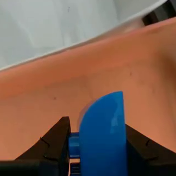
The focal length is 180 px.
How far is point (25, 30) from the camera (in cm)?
14.5
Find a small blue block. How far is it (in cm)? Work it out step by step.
Pixel: (102, 132)
Edge pixels: (69, 143), (126, 141)
Size in pixels = √((126 - 69)² + (143 - 141)²) = 57 px
Physical size ≈ 2.4 cm
Depth = focal length · physical size / size in pixels = 180 · 2.4 / 57 = 7.6 cm
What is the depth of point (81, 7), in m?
0.141
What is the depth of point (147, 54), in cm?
13.8
